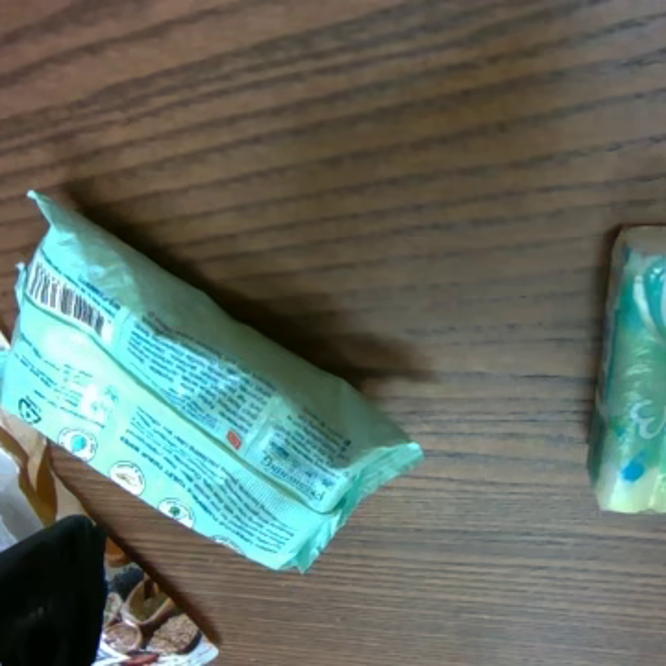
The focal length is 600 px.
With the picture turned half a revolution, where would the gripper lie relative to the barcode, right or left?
left
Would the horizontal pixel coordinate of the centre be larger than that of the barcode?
yes
